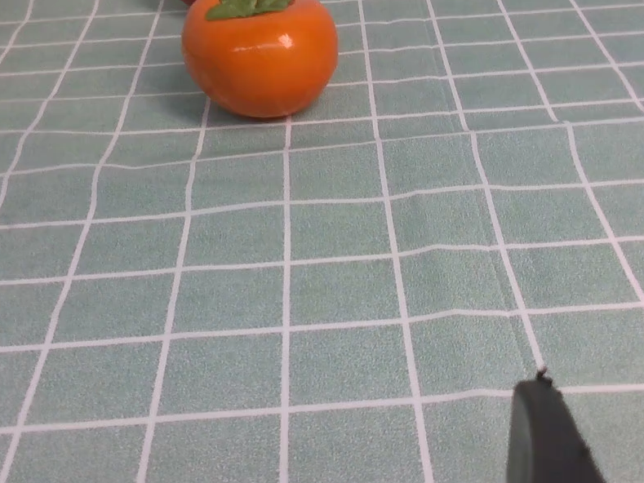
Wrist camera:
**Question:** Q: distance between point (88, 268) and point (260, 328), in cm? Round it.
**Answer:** From point (88, 268) to point (260, 328) it is 9 cm.

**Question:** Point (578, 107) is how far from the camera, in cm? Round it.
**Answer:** Measured from the camera, point (578, 107) is 44 cm away.

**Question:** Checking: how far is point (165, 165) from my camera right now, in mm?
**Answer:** Point (165, 165) is at a depth of 404 mm.

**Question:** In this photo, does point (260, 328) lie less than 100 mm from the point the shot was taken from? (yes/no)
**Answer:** No

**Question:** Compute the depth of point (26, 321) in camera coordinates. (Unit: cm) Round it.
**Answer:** Seen from the camera, point (26, 321) lies at a depth of 32 cm.

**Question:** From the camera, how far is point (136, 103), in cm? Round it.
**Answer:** Point (136, 103) sits 45 cm from the camera.

